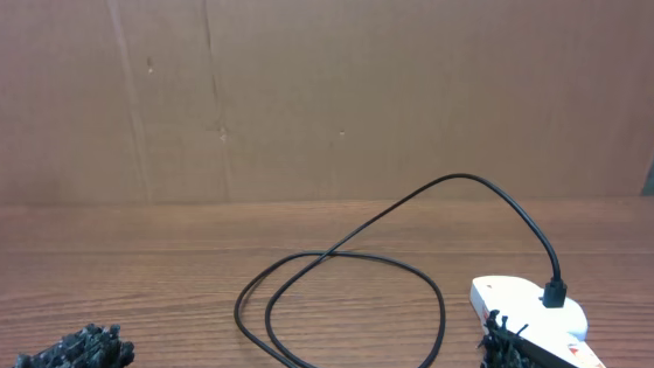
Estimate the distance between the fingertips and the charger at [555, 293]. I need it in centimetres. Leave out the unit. 27.0
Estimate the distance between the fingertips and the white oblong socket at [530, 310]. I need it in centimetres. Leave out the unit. 26.6
